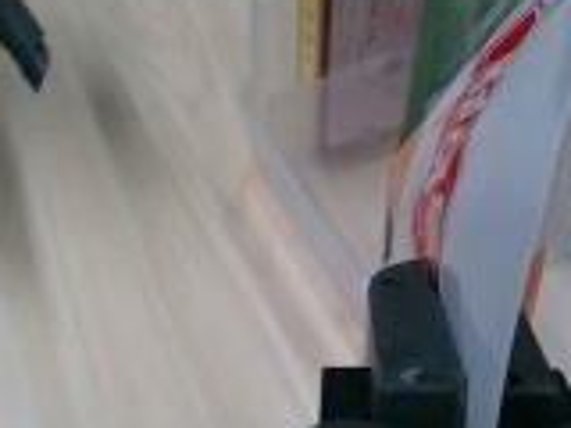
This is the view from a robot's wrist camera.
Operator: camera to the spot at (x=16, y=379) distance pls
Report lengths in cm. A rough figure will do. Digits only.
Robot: 33
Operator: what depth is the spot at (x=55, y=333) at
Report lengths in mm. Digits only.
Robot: 349
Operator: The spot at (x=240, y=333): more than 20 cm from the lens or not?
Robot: yes
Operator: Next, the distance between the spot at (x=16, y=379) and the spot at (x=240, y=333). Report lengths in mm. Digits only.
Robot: 96
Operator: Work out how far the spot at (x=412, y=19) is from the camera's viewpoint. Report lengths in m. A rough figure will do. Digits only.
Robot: 0.36
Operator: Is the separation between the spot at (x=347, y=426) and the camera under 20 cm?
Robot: yes
